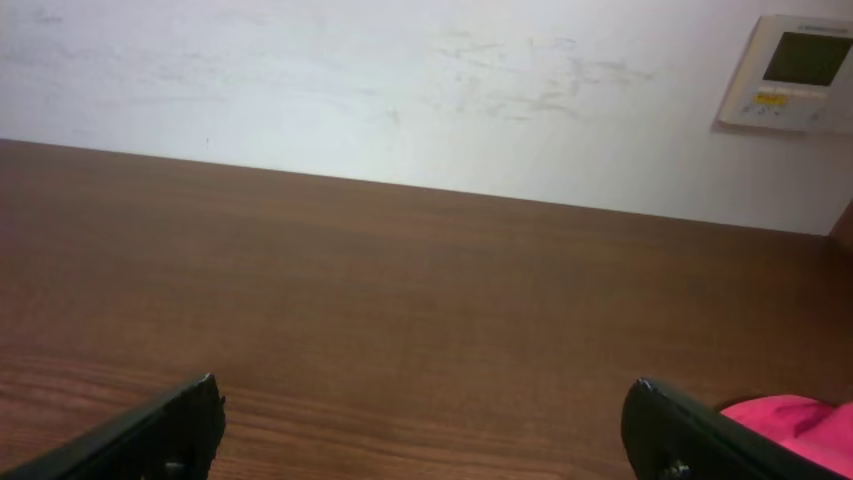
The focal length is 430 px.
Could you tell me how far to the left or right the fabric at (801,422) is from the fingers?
right: 27.1 centimeters
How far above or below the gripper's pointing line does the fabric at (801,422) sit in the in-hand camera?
down: 17.7 centimeters
